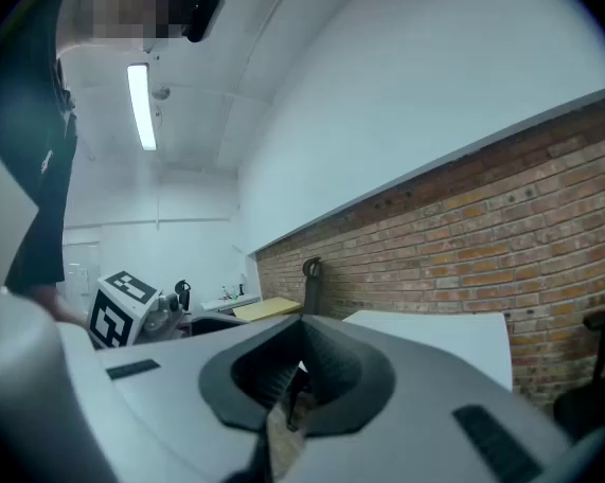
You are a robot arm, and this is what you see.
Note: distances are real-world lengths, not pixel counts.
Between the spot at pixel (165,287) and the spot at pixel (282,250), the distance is 174 centimetres.
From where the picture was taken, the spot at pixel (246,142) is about 217 centimetres away.
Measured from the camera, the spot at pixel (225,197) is 260 centimetres away.
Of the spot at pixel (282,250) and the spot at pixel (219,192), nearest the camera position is the spot at pixel (282,250).
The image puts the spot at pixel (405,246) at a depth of 72 centimetres.
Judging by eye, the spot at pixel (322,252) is 125 centimetres from the camera.
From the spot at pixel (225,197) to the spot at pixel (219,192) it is 13 centimetres.
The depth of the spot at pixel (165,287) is 180 centimetres.
